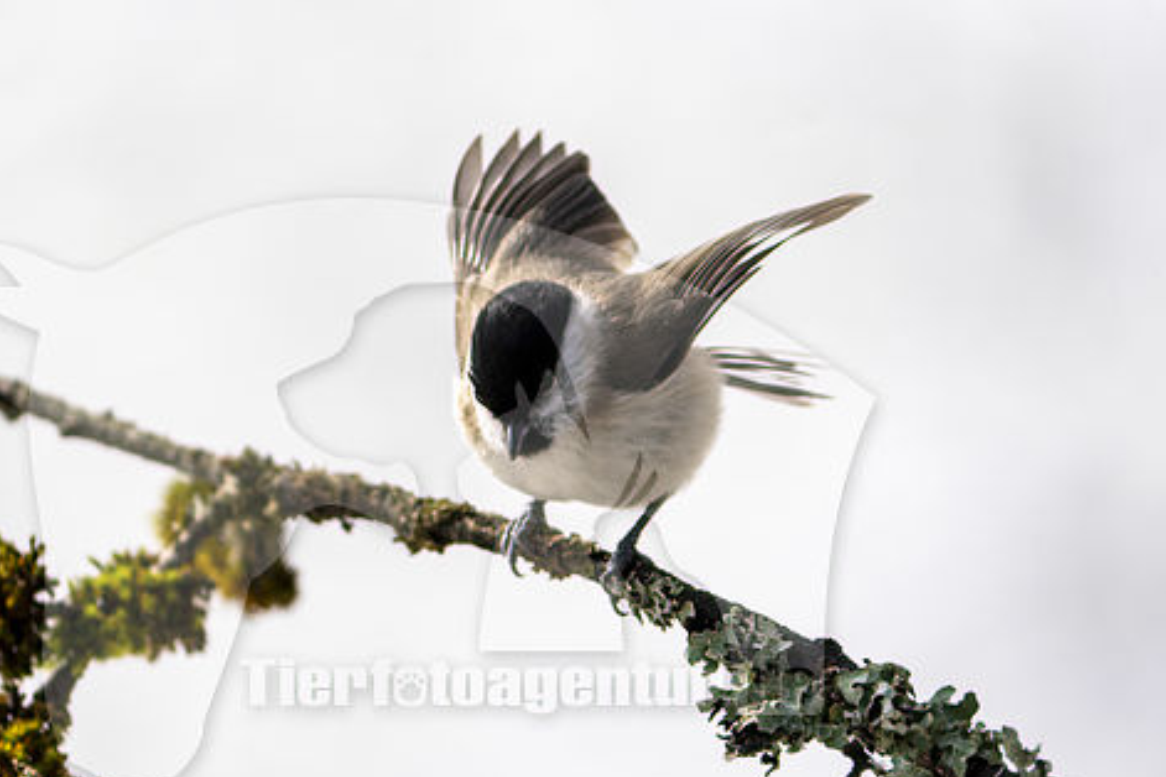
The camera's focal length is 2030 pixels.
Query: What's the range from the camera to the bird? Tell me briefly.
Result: 0.329m, roughly.
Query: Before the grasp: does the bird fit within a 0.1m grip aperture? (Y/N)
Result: Y
